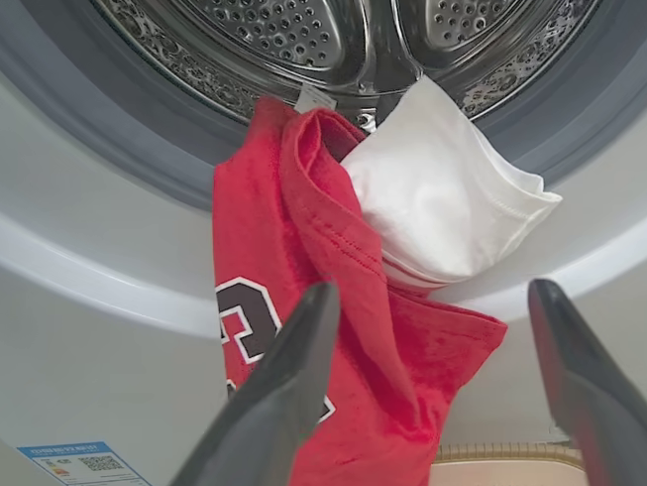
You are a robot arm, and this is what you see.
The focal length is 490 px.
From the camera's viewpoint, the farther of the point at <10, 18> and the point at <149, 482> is the point at <149, 482>.
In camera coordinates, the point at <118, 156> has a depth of 8.9 inches.
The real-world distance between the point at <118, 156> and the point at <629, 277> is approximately 10.1 inches.
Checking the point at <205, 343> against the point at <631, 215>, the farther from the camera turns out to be the point at <205, 343>.
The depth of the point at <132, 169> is 9.1 inches.
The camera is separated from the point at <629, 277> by 9.4 inches.
